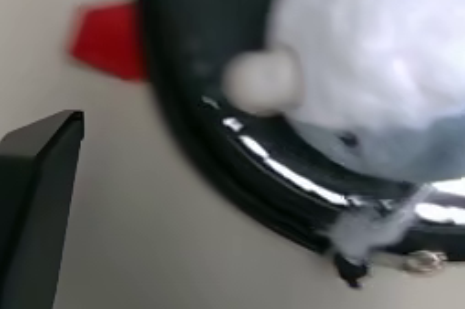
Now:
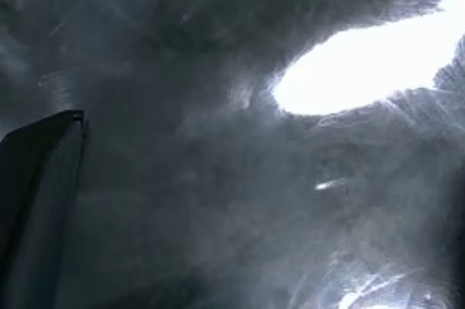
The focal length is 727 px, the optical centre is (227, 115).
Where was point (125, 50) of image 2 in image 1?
out of view
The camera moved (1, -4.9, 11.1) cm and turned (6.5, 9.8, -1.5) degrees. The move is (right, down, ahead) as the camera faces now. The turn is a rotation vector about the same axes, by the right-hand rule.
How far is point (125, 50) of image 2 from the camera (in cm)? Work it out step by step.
Match in image 1: out of view, so can't triangulate
Depth ≈ 13.6 cm
